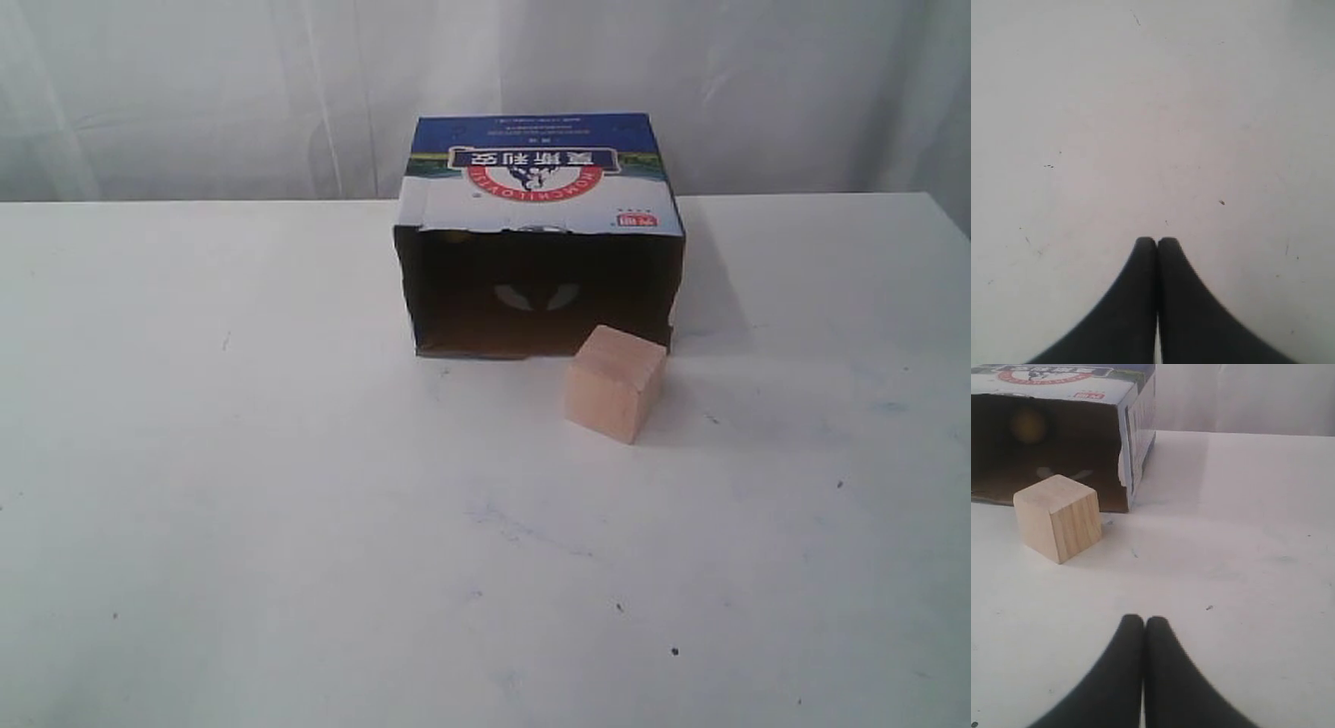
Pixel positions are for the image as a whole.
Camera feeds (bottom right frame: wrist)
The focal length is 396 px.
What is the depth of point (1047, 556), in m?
0.41
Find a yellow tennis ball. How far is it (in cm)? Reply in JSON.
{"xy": [1027, 423], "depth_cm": 62.2}
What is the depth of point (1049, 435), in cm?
67.3
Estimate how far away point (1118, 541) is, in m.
0.43
